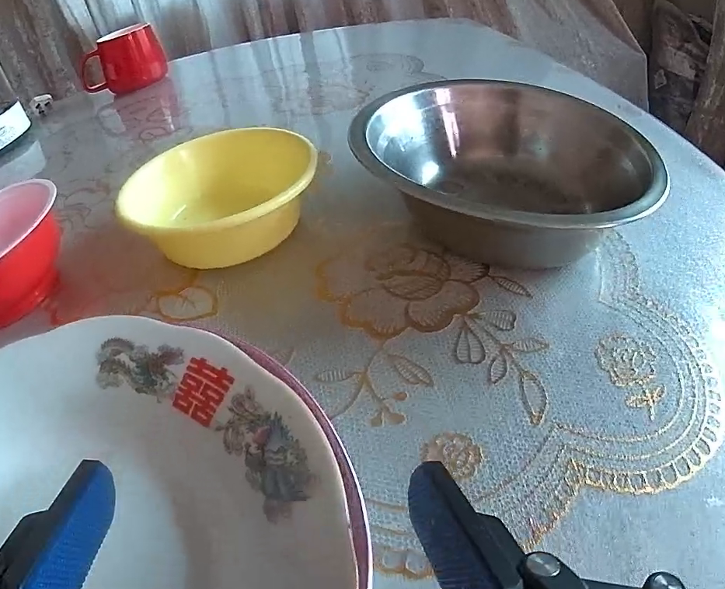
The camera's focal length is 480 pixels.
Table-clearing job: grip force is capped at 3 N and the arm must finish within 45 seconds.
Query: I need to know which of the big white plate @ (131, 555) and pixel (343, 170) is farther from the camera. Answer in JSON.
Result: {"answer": "pixel (343, 170)"}
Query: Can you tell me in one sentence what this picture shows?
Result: A gripper is over a table with a floral covering, where plates, bowls, a metal basin and a red mug are set out.
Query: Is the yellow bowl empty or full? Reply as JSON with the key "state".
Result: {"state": "empty"}
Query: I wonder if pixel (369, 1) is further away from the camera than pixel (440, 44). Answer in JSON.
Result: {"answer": true}
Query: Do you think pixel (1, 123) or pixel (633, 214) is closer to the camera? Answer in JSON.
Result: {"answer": "pixel (633, 214)"}
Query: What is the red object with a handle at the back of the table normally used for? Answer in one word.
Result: Drinking
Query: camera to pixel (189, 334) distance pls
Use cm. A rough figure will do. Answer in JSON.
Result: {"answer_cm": 15}
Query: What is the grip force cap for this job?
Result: 3 N
